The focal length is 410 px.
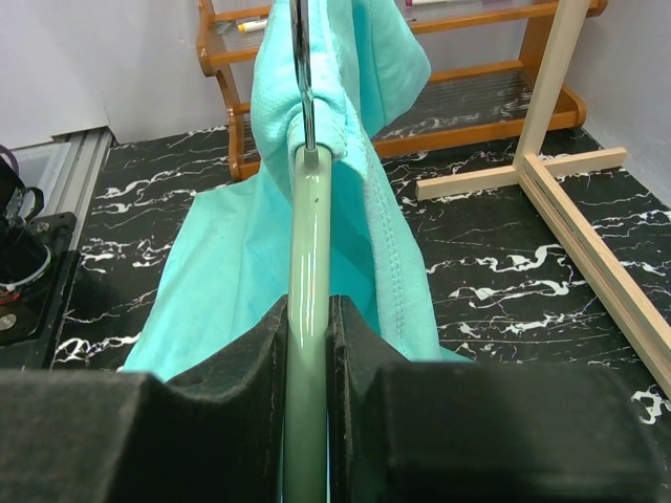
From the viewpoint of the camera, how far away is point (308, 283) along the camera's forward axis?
116mm

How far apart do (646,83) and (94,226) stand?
28.49 inches

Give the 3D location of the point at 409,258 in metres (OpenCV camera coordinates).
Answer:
(0.030, 0.001, 0.169)

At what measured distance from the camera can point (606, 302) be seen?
39.3 centimetres

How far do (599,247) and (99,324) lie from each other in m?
0.52

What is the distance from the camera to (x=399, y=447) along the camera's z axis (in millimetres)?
33

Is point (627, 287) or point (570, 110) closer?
point (627, 287)

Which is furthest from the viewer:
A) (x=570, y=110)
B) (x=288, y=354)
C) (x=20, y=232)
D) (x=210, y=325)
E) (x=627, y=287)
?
(x=570, y=110)

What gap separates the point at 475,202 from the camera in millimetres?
509

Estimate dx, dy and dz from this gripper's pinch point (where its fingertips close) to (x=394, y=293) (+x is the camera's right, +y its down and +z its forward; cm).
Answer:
(3.0, -0.2, 0.8)

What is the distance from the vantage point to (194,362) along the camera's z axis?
0.40 m

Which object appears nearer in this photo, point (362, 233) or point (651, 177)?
point (362, 233)

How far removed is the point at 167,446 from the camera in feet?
0.12

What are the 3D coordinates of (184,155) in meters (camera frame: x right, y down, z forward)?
(-0.234, -0.154, 0.633)

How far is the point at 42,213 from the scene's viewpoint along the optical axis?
0.58 metres

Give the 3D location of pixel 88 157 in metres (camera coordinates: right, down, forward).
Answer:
(-0.401, -0.158, 0.661)

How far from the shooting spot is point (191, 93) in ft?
2.24

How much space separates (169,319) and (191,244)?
10.5 centimetres

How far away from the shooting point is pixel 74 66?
0.62 meters

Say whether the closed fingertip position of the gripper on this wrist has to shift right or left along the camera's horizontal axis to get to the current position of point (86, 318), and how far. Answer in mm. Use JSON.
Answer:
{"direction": "left", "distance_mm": 267}

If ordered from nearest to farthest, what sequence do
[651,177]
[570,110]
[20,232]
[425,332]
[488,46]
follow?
[425,332]
[20,232]
[651,177]
[570,110]
[488,46]

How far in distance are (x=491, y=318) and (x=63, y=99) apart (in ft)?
2.34

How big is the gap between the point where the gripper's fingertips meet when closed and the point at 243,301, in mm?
273

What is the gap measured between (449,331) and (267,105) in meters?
0.32

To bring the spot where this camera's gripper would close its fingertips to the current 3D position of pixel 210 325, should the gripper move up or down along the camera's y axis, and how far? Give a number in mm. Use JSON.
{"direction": "down", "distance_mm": 55}

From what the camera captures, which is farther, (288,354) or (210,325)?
(210,325)

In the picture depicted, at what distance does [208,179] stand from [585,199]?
1.627 ft
